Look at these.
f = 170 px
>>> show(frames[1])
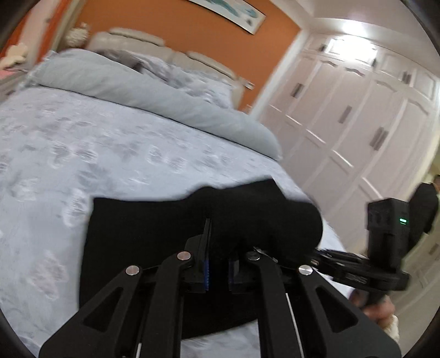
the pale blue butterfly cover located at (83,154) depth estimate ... 333 mm
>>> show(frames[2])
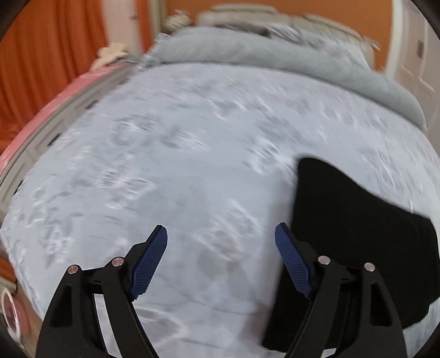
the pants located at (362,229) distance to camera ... 169 mm
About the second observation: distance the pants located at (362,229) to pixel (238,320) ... 193 mm
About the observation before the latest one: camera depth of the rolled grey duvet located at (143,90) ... 720 mm
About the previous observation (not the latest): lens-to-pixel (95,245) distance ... 183 mm
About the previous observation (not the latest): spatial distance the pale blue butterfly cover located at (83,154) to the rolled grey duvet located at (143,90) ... 545 mm
